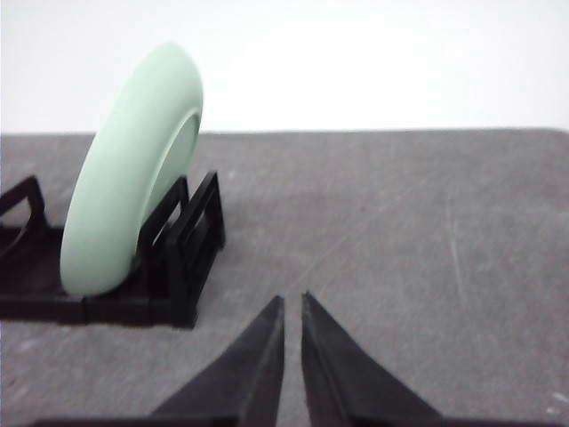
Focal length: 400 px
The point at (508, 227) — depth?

42.4 cm

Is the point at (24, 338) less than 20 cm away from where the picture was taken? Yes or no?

No

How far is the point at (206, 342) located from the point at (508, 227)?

32.7 cm

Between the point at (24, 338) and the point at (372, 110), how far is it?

60.0 cm

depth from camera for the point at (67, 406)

25.1 cm

